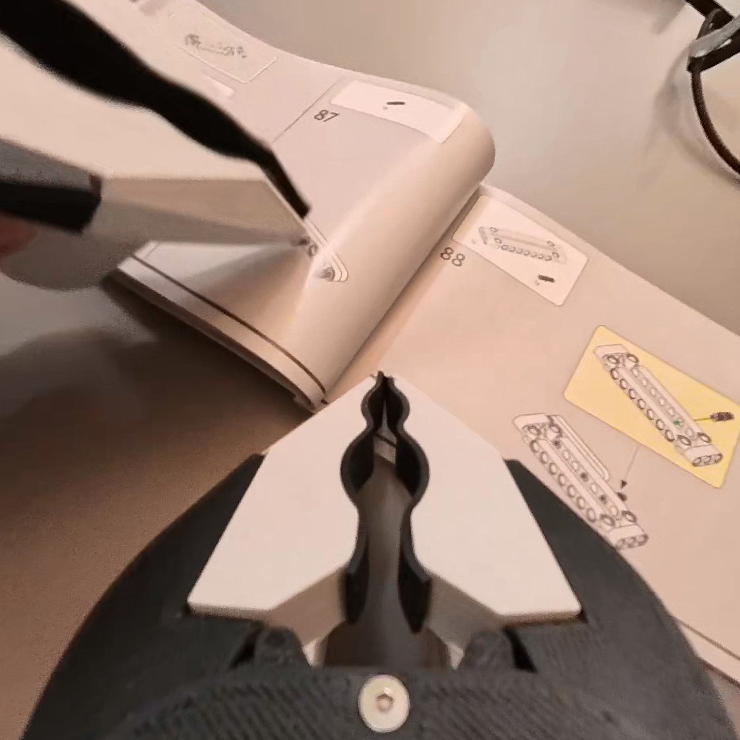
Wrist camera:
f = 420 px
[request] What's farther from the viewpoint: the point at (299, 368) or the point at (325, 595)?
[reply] point at (299, 368)
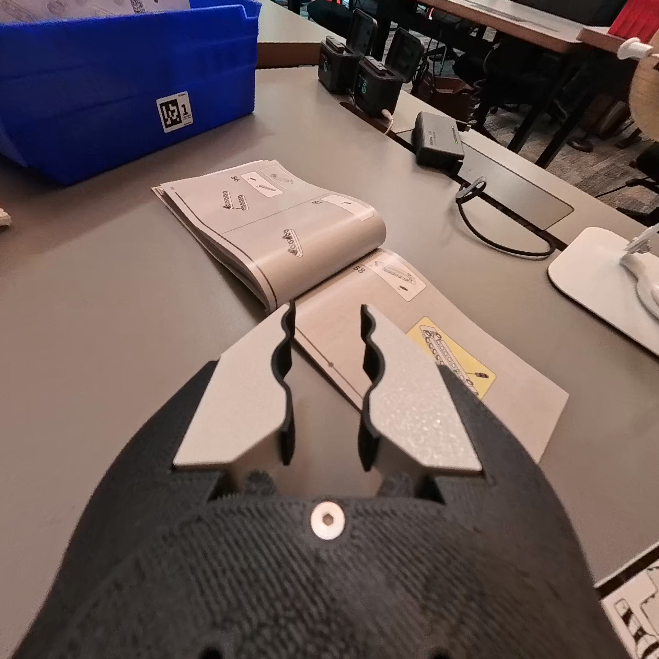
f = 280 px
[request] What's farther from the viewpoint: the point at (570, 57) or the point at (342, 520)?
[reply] point at (570, 57)
